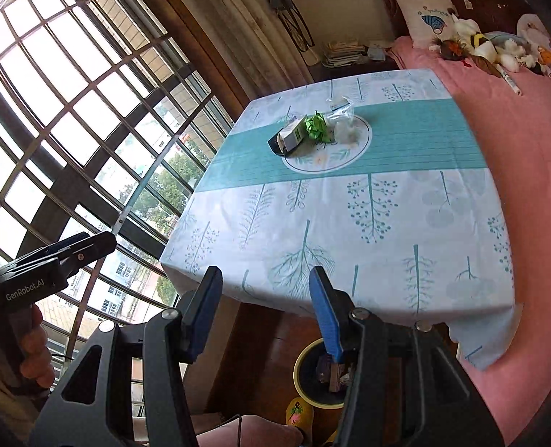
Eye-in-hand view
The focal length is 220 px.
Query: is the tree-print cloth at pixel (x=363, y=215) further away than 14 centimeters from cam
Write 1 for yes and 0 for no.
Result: 1
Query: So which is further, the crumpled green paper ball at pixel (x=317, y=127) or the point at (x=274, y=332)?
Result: point at (x=274, y=332)
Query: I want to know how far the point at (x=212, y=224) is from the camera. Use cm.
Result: 47.3
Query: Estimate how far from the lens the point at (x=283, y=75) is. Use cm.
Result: 104.0
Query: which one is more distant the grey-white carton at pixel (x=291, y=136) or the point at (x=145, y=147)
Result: point at (x=145, y=147)
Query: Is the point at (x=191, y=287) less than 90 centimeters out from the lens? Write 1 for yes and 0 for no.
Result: 1
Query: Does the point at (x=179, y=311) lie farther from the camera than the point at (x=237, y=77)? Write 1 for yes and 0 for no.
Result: 0
